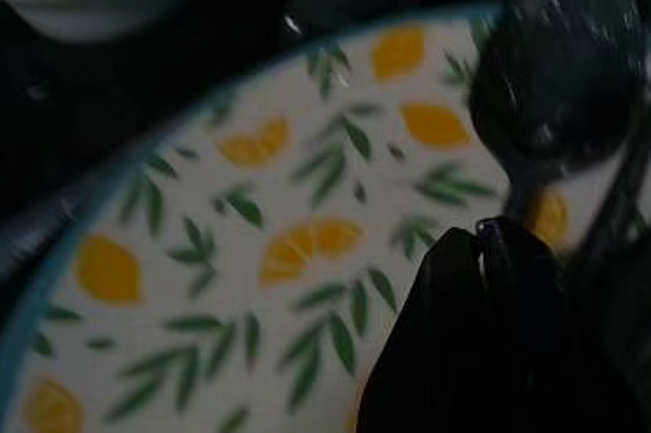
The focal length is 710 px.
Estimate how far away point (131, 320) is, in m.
0.15
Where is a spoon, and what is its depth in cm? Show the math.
Pixel: (557, 84)
Edge pixels: (484, 48), (629, 120)
Size in pixels = sqrt((629 - 484)^2 + (120 - 48)^2) = 162 px
Physical size ≈ 4.2 cm
Distance = focal length * physical size / size in pixels = 710 * 4.2 / 162 = 18.4 cm
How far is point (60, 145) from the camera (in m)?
0.22
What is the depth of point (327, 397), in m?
0.14
